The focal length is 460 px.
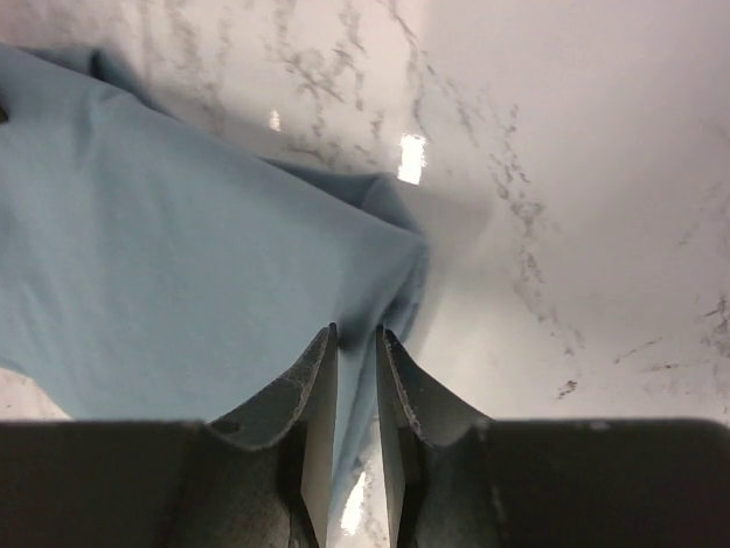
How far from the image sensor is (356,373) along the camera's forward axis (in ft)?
0.542

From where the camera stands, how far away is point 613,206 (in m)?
0.135

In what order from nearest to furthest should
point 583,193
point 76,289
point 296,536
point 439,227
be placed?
point 296,536, point 583,193, point 439,227, point 76,289

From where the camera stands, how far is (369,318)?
0.507ft

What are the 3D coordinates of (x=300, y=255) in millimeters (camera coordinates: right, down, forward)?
(-23, -7, 160)

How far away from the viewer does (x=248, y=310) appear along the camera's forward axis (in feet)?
0.616

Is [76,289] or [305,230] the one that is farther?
[76,289]

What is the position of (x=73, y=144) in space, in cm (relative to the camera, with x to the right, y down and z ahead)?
(-13.0, -5.8, 20.1)

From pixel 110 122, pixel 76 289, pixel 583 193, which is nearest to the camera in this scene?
pixel 583 193

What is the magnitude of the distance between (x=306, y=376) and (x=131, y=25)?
18.8 centimetres

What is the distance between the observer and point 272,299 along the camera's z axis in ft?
0.583

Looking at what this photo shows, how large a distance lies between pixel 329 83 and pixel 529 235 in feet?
0.289

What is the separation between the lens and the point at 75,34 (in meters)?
0.217

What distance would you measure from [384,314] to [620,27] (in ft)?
0.353

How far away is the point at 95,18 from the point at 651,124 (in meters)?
0.232

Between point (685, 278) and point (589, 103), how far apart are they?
0.058 metres

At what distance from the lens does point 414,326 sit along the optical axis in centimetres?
17.9

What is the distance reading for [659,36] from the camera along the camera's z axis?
118 mm

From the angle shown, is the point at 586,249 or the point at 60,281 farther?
the point at 60,281

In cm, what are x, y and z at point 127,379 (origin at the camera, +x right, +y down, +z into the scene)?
(-12.7, 5.7, 24.2)

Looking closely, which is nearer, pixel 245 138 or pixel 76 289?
pixel 245 138

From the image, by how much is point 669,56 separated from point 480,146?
5.3cm

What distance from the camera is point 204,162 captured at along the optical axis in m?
0.173
